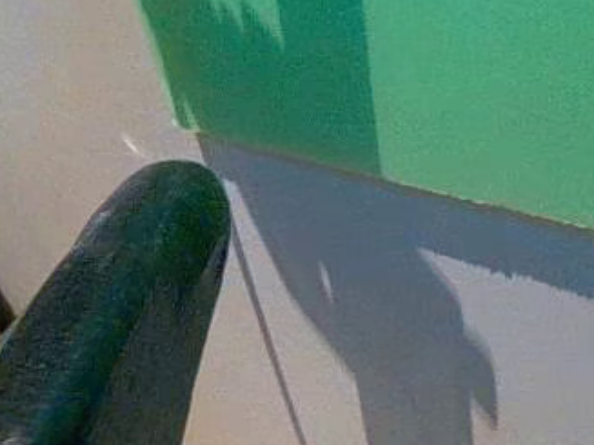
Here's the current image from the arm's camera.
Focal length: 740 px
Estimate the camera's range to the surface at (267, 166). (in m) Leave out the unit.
0.362
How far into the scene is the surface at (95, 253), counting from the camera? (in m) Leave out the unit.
0.078
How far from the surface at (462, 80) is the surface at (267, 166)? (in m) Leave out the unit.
0.141
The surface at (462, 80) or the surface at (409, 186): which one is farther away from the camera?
surface at (409, 186)
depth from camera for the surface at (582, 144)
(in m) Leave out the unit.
0.224
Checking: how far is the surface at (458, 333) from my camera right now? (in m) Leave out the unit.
0.350
